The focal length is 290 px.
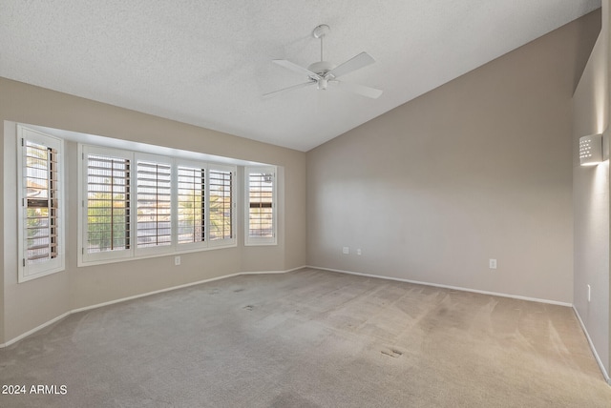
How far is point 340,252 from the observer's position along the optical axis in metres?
5.89

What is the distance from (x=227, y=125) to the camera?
4574mm

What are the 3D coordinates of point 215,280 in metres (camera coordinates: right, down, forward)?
(-1.59, 1.36, 5.16)

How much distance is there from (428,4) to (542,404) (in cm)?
358

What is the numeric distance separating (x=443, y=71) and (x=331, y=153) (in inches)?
95.9

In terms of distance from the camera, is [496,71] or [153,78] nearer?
[153,78]

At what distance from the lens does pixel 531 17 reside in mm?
3596

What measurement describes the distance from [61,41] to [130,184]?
2.04 m

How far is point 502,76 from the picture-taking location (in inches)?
169

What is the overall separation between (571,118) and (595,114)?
4.51 feet

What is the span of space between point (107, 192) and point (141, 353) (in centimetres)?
233

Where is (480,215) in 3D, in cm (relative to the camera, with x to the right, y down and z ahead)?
(266, 18, 443)

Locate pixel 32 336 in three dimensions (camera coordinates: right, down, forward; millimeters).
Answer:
(-2756, 1346, 2953)

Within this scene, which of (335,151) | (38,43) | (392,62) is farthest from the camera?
(335,151)

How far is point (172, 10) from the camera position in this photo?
2.43 metres

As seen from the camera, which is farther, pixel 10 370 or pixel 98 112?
pixel 98 112

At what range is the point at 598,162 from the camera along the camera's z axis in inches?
96.1

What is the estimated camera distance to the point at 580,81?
11.2ft

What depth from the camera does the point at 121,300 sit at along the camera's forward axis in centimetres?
405

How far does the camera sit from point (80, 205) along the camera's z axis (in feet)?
12.2

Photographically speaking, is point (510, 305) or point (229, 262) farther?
point (229, 262)

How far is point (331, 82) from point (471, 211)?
122 inches

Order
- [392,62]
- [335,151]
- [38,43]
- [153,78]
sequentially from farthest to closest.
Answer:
[335,151] → [392,62] → [153,78] → [38,43]
